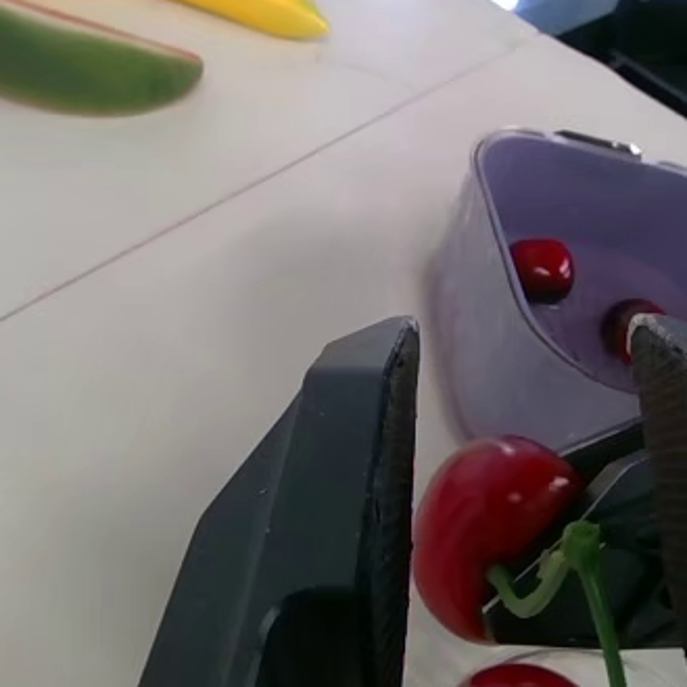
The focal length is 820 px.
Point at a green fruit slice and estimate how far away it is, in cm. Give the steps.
Location: (42, 57)
Edge pixels: (20, 98), (49, 9)
Size in the image = √((49 − 20)² + (98 − 9)²) = 94 px
Physical size ≈ 4.3 cm
Depth = focal length × physical size / size in the image = 820 × 4.3 / 94 = 37.5 cm
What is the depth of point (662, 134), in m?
0.62
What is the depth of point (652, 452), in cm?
9.9
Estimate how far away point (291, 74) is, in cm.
46.8
